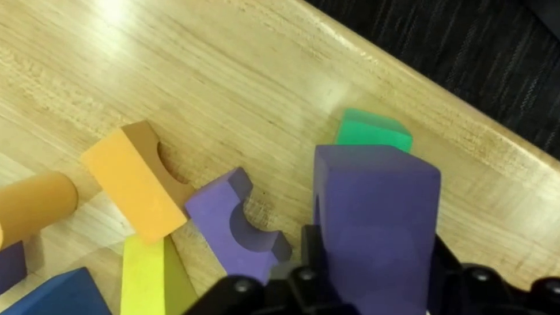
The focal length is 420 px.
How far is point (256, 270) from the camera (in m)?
0.288
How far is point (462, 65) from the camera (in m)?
1.183
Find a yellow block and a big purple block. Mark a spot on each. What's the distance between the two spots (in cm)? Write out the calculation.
Yellow block: at (150, 196), depth ≈ 28.2 cm
Big purple block: at (249, 249), depth ≈ 28.5 cm
Difference in the image plane ≈ 7.5 cm
Depth difference = 28.5 − 28.2 = 0.3 cm
Total distance = √(difference in the image plane² + depth difference²) = √(7.5² + 0.3²) = 7.5 cm
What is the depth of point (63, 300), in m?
0.321
